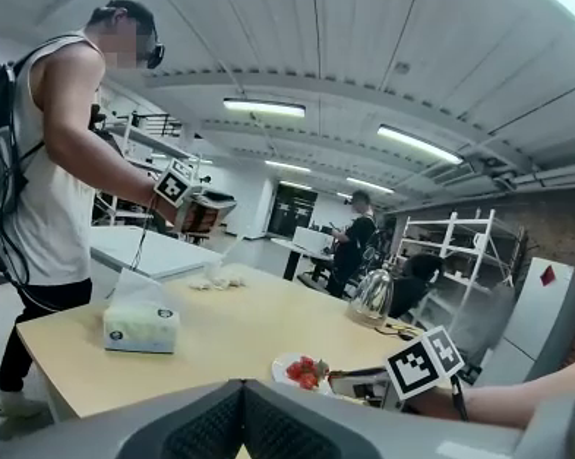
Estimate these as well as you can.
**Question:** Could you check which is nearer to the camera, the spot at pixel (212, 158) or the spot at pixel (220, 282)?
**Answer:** The spot at pixel (220, 282)

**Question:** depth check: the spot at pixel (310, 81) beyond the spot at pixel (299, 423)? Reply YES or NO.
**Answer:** YES

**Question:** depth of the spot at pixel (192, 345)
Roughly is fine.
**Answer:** 366mm

